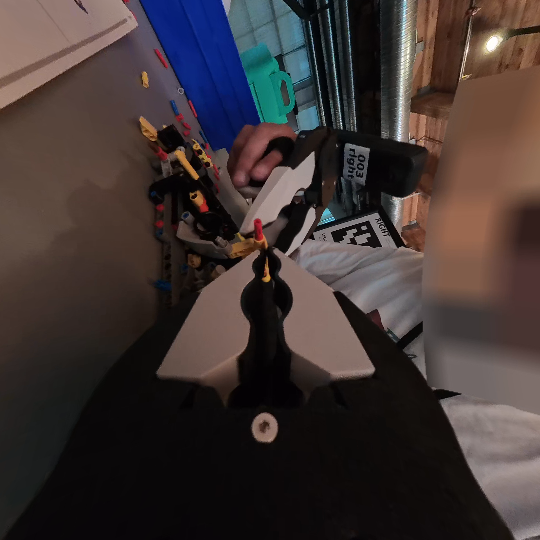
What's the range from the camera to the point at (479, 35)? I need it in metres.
Roughly 2.538 m
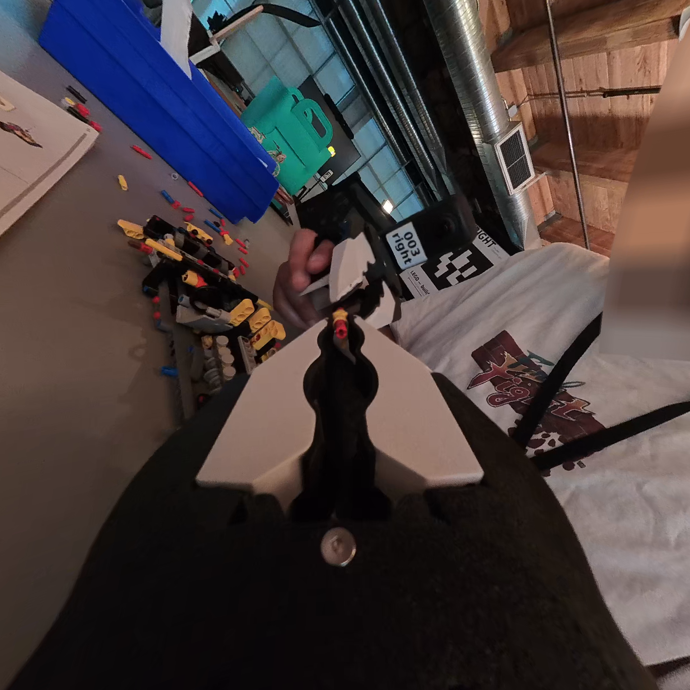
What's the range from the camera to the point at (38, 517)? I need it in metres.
Roughly 0.108 m
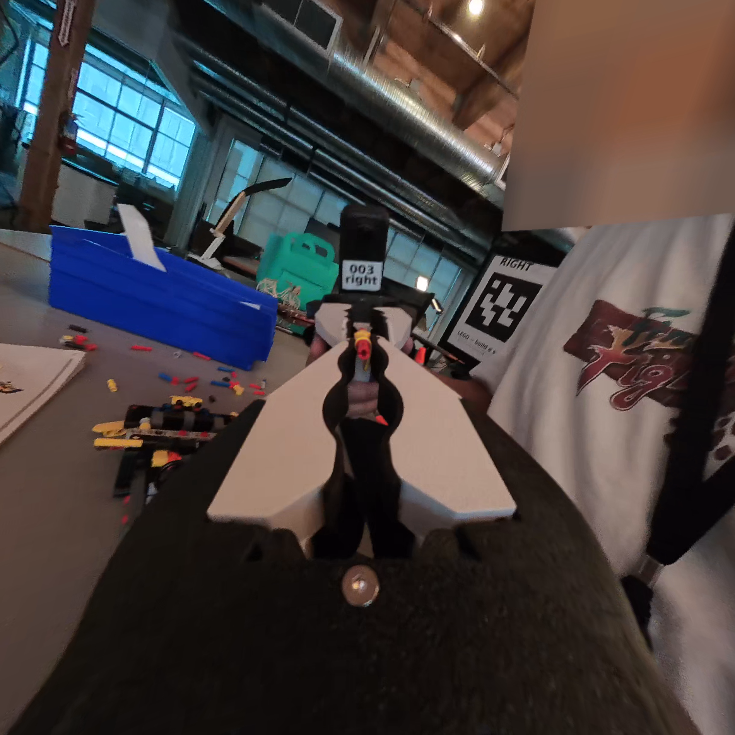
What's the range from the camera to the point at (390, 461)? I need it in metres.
Roughly 0.075 m
